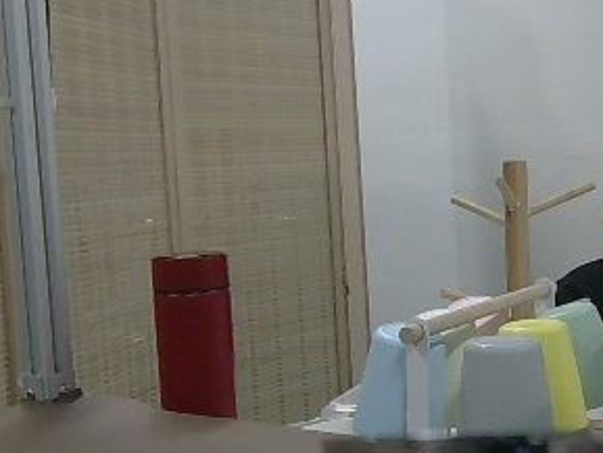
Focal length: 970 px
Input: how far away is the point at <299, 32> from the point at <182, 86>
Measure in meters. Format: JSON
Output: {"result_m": 0.32}
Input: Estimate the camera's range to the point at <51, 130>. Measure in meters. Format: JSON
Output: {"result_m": 0.83}
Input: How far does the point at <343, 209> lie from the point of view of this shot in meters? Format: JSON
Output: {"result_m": 2.03}
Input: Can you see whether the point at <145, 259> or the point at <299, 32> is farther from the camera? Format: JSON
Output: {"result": "point at <299, 32>"}
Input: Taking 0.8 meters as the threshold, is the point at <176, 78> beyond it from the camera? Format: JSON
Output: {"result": true}
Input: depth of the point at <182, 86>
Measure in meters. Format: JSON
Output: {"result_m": 1.72}
